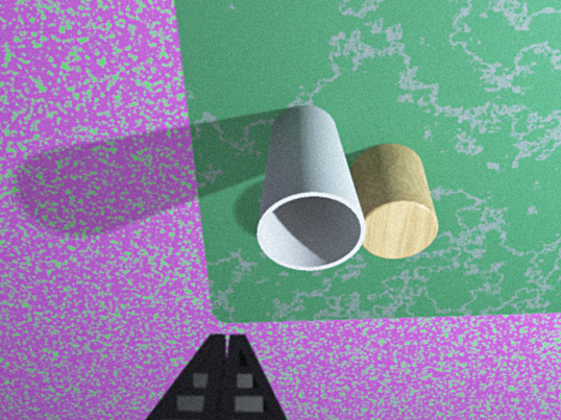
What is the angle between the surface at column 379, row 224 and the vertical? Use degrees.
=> 90
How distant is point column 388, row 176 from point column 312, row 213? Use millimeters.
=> 63
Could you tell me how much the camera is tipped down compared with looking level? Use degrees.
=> 47
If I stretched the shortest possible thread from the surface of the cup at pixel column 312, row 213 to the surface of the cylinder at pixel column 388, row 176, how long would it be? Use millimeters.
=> 18
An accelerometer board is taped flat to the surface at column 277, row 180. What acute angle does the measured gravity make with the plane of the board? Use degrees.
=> 6
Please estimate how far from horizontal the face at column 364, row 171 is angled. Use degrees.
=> 90
